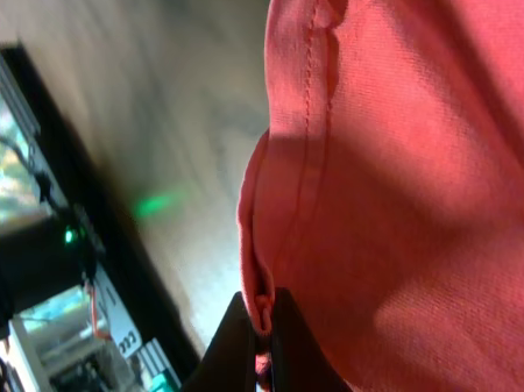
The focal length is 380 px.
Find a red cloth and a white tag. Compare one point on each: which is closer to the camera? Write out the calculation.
Red cloth: at (439, 206), depth ~ 10.9 cm
White tag: at (126, 334), depth ~ 28.2 cm
Compare the depths: 10.9 < 28.2
Answer: red cloth
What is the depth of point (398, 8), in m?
0.101
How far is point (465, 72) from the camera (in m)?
0.097
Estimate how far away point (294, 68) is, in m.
0.126
